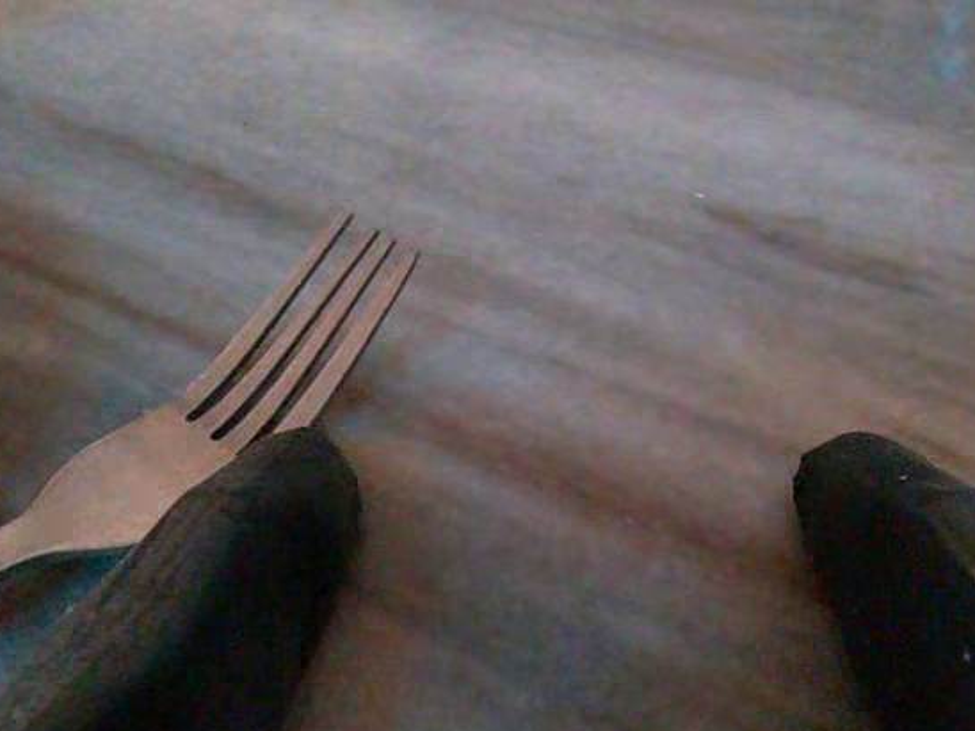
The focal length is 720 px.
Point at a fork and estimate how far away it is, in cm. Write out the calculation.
Position in the image: (269, 383)
Edges: (62, 552), (407, 247)
Size in pixels = √((407 − 62)² + (552 − 247)²) = 460 px
Actual size ≈ 7.4 cm
Depth = focal length × actual size / size in pixels = 720 × 7.4 / 460 = 11.6 cm
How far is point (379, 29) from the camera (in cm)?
19.2
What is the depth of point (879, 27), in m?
0.198
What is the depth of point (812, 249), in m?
0.136
